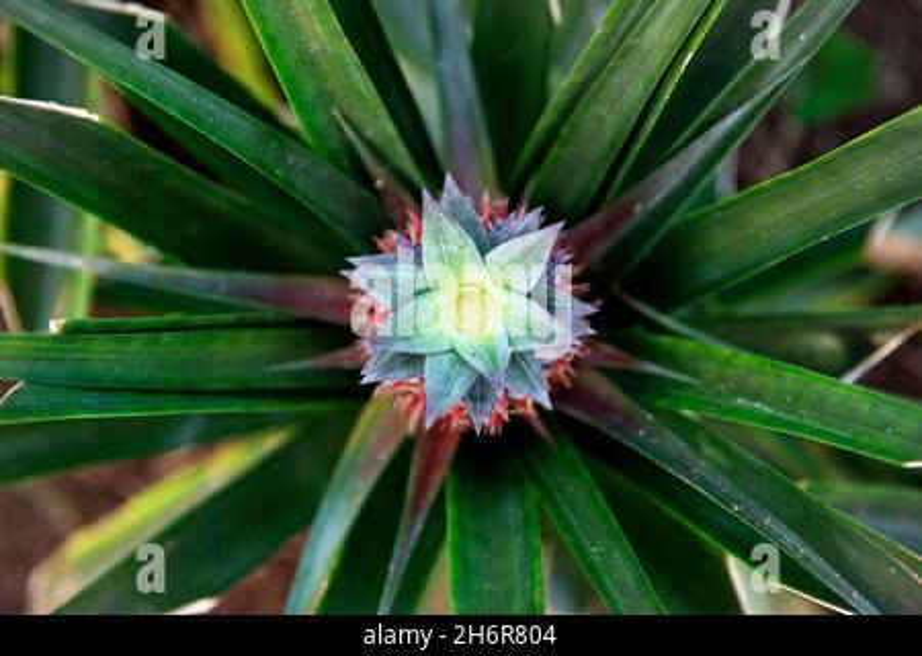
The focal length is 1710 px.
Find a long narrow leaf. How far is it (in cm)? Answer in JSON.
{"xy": [220, 529], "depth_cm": 80.4}
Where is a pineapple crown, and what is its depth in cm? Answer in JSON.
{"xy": [470, 308], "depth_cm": 62.2}
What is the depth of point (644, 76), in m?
0.643
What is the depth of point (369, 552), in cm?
76.7
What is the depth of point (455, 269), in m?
0.616
